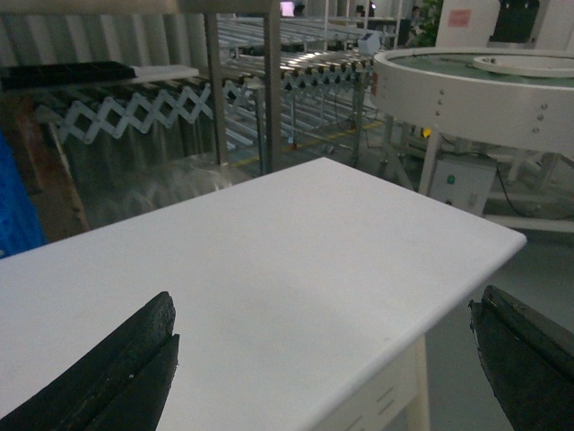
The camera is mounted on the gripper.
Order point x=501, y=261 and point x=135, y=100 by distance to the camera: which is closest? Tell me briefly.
Point x=501, y=261, I think.
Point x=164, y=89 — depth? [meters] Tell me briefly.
The camera is 1.515 metres from point x=164, y=89.
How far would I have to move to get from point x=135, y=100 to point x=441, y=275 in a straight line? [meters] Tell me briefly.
Roughly 1.360 metres.
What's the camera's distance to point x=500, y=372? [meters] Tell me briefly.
Around 0.091 metres.
